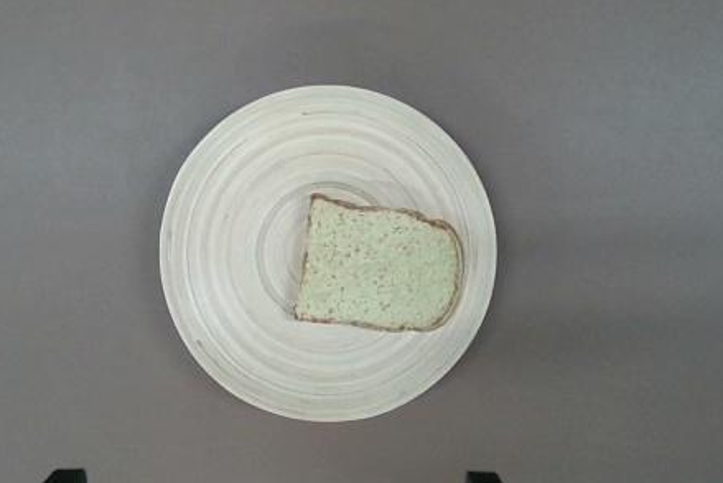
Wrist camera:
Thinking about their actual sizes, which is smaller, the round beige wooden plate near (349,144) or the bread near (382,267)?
The bread.
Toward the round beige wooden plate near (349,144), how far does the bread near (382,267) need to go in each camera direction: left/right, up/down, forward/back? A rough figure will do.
0.03 metres to the left, 0.11 metres up and 0.00 metres back.
